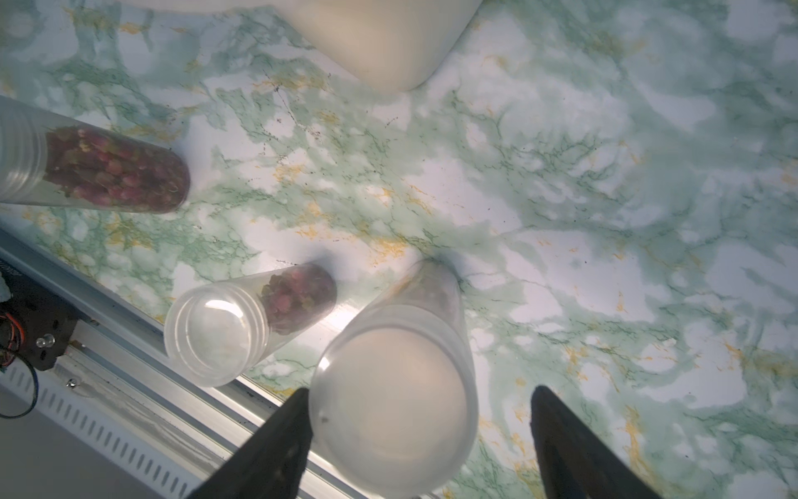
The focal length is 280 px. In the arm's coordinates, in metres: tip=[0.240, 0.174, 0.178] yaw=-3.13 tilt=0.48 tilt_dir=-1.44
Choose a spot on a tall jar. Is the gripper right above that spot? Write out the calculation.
Tall jar: pixel (145, 170)
Spot straight below the gripper: (416, 403)
Error right in the image ≈ -0.244 m
Error up in the image ≈ 0.109 m
Image right, in the arm's axes = (cos(yaw), sin(yaw)) = (cos(-3.13), sin(-3.13)) = (-1.000, -0.012)
Image up, in the arm's axes = (-sin(yaw), cos(yaw)) = (0.012, -1.000)
Move = error right × image right + error up × image up = -0.244 × (-1.000, -0.012) + 0.109 × (0.012, -1.000) = (0.245, -0.106) m
New position = tip + move = (0.240, 0.174) + (0.245, -0.106) = (0.485, 0.068) m
Length of the move = √(0.245² + (-0.106)²) = 0.267 m
Lined up (within 0.02 m)? 0.267 ≥ 0.02, so no
